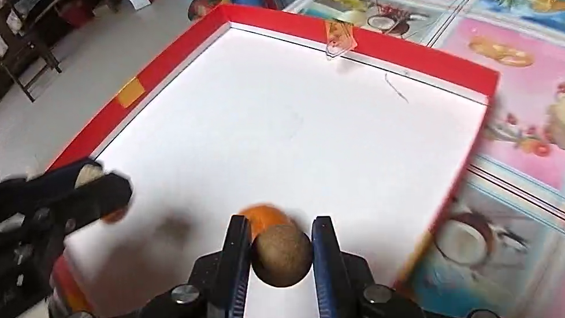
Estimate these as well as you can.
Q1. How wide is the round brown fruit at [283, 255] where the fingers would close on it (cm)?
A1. Maybe 2.1 cm.

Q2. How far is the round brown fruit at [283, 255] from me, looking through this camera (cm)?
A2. About 10.9 cm from the camera.

